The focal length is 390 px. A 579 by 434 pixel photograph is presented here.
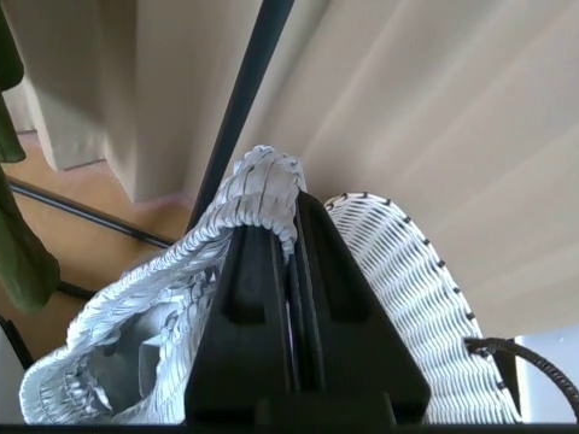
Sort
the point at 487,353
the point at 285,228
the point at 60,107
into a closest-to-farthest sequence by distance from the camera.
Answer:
the point at 285,228 → the point at 487,353 → the point at 60,107

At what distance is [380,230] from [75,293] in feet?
1.858

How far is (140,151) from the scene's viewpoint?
0.673 metres

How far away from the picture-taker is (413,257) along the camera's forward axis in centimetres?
53.9

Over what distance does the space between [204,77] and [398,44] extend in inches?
10.45

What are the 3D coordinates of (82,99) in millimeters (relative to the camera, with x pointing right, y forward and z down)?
(-365, 652, -208)

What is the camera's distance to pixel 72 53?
1.848 ft

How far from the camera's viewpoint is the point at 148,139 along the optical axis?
65.4cm

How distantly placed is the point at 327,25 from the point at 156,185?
1.579ft

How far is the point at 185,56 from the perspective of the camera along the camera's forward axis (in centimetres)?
52.1

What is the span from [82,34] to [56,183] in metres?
0.348

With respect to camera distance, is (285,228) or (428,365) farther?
(428,365)

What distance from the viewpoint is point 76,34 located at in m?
0.538

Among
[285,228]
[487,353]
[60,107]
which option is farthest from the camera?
[60,107]

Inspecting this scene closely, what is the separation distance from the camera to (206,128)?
0.662m

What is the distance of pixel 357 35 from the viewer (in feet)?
1.554

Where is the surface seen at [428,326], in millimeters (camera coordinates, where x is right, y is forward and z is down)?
(184, 535, 146)

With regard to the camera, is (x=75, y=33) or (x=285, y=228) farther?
(x=75, y=33)

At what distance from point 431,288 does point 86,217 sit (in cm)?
65.4

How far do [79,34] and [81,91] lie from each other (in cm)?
11.9

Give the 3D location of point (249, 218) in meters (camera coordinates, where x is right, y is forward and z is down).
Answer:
(-0.011, 0.106, 0.001)

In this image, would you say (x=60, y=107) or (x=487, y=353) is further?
(x=60, y=107)

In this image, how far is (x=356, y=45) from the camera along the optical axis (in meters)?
0.485
